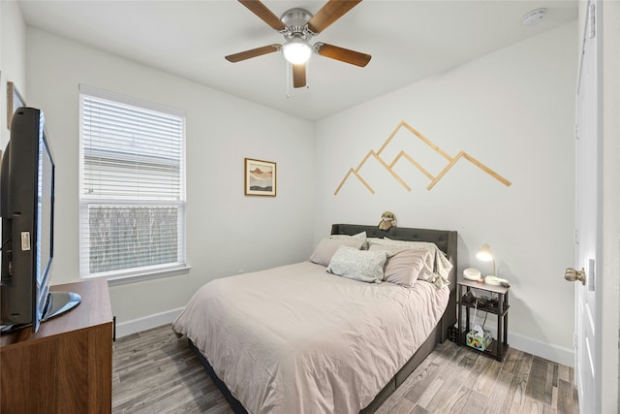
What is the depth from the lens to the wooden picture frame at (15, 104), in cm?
153.5
